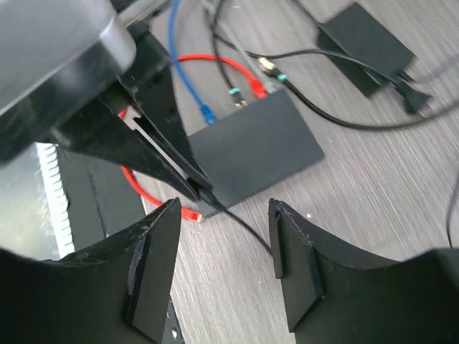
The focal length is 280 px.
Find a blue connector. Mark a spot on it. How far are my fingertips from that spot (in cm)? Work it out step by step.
Where the fingertips would meet: pixel (225, 205), depth ≈ 14.9 cm
Blue connector: pixel (208, 115), depth ≈ 35.9 cm
Ahead = object depth - fingertip depth = 35.9 - 14.9 = 21.0 cm
Right of the fingertips ≈ -2.6 cm
Down from the fingertips ≈ -9.0 cm
Straight-line distance = √(ahead² + right² + down²) = √(21.0² + (-2.6)² + (-9.0)²) = 23.0 cm
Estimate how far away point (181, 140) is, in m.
0.15
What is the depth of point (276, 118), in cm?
33.5
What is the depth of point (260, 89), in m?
0.36
